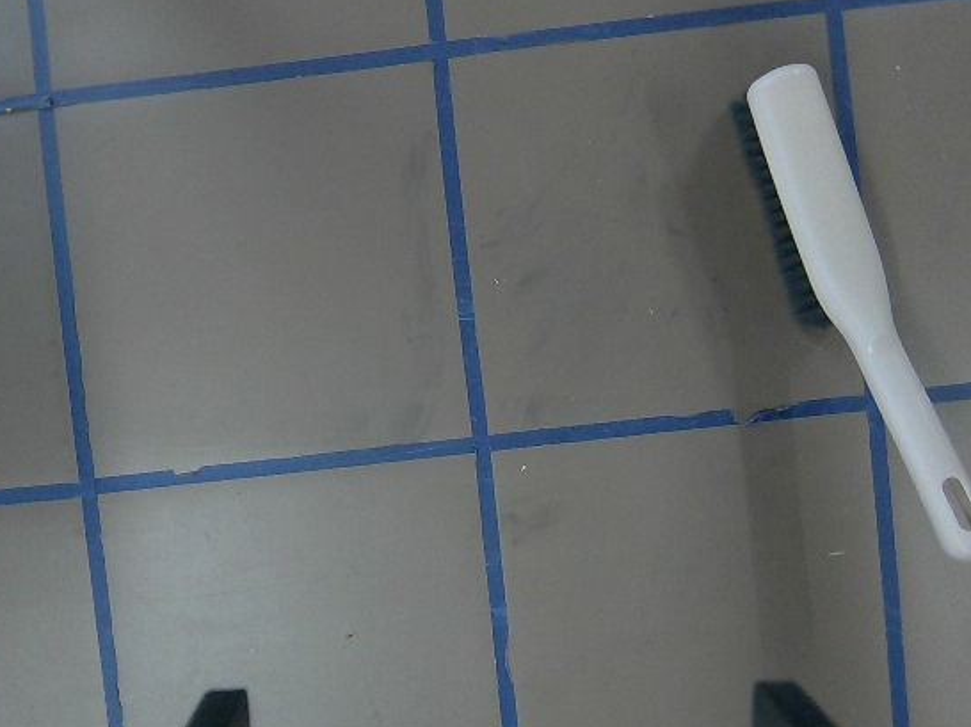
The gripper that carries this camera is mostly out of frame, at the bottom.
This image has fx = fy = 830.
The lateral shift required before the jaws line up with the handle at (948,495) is 24.4 centimetres to the right.
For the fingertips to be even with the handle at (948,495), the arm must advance 25.6 centimetres.
